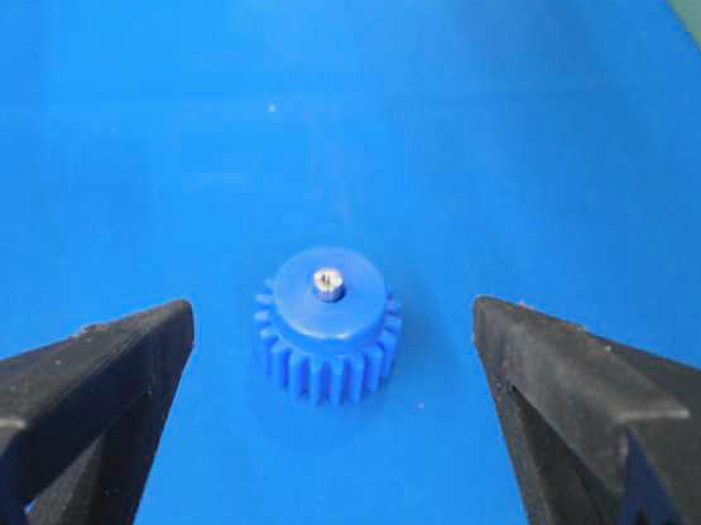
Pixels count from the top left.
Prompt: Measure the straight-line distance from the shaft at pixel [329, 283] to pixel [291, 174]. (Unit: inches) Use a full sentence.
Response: The distance from the shaft at pixel [329, 283] to pixel [291, 174] is 5.1 in.

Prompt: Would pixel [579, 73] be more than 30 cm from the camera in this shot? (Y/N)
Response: Y.

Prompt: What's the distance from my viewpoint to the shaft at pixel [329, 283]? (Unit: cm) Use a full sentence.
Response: The camera is separated from the shaft at pixel [329, 283] by 34.5 cm.

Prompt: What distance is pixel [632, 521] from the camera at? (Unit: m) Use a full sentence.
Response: The distance from the camera to pixel [632, 521] is 0.090 m.

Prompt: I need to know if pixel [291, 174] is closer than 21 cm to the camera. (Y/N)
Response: N.

